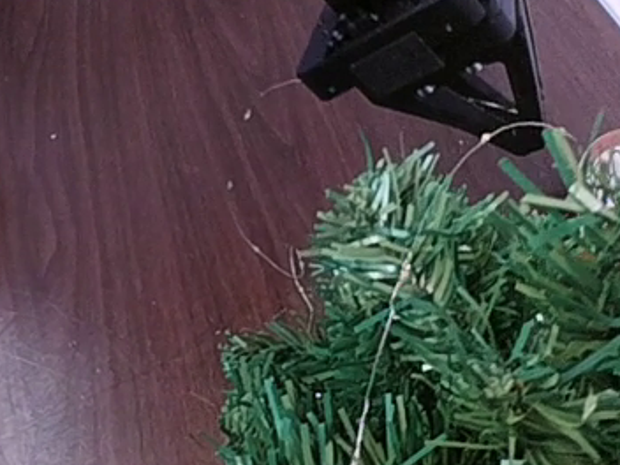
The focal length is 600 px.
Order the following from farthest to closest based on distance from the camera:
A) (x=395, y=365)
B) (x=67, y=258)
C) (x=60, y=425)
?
(x=67, y=258)
(x=60, y=425)
(x=395, y=365)

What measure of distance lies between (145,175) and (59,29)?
0.187 metres

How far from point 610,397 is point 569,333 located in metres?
0.015

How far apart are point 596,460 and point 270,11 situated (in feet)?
1.593

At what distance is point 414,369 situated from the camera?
146mm

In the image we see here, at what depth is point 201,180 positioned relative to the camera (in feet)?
1.360

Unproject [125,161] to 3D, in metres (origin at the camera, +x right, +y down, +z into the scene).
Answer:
(-0.132, -0.052, 0.414)

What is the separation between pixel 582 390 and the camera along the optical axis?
4.13 inches

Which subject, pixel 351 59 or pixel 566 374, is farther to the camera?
pixel 351 59

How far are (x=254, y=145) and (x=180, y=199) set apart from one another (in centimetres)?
7.2

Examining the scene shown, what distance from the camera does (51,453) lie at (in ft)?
1.006

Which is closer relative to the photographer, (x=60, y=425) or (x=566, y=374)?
(x=566, y=374)

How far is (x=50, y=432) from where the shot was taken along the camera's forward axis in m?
0.313

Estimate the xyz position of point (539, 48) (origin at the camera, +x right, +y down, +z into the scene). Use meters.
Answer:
(0.231, -0.181, 0.548)

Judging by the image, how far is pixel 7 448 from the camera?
0.303 meters

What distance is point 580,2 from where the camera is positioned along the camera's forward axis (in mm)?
609

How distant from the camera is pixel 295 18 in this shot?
1.689 ft
